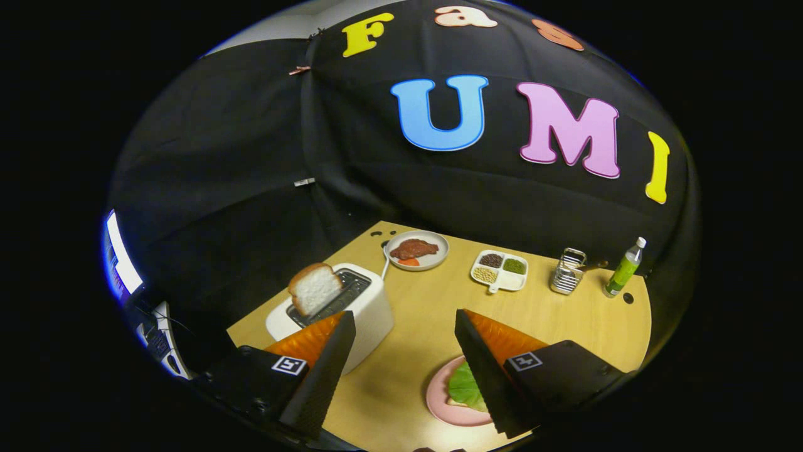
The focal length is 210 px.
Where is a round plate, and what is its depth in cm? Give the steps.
Pixel: (440, 242)
Opposite edges: (384, 254), (448, 247)
Span in pixels = sqrt((448 - 384)^2 + (254 - 247)^2) = 64 px
Physical span: about 21.1 cm
Distance from the camera = focal length * physical span / span in pixels = 210 * 21.1 / 64 = 69.2 cm
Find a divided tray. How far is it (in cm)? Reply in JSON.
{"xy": [502, 282], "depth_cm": 48.2}
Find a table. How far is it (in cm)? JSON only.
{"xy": [564, 319], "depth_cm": 33.8}
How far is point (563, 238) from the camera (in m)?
0.56
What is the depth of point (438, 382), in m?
0.26
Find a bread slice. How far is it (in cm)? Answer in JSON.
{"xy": [313, 288], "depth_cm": 26.9}
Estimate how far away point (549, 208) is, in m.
0.54
